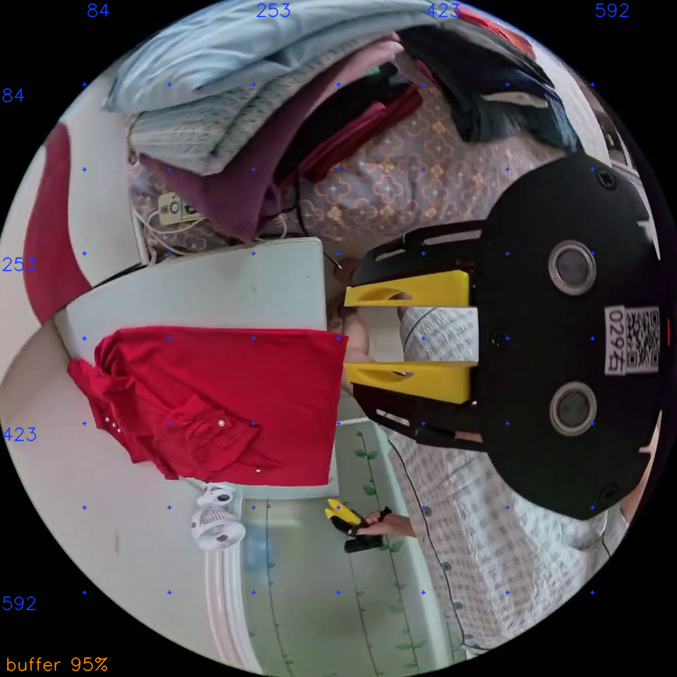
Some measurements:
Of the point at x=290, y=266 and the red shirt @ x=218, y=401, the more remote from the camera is the red shirt @ x=218, y=401.
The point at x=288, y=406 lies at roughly 28.4 centimetres from the camera.
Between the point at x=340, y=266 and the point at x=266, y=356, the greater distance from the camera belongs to the point at x=340, y=266.
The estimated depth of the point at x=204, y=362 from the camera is 22.5 centimetres.
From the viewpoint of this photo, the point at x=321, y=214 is 36.3 centimetres away.
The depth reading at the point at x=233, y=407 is 27.0 centimetres.
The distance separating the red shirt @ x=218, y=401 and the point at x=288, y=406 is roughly 11.0 centimetres.
